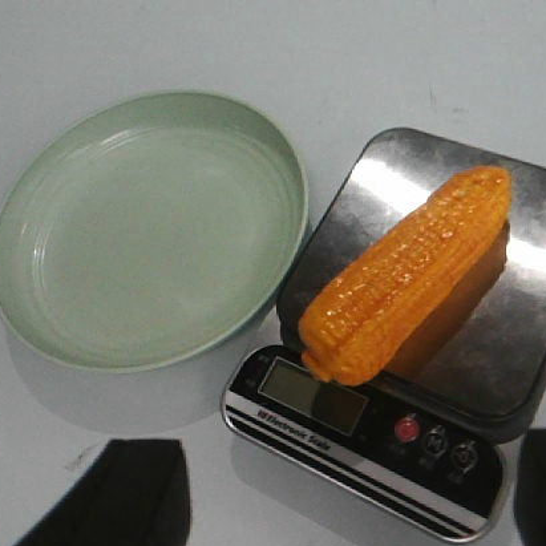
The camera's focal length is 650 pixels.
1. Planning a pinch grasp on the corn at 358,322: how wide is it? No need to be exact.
41 mm
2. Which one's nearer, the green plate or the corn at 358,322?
the corn
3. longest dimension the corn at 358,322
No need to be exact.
132 mm
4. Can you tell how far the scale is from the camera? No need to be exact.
313 mm
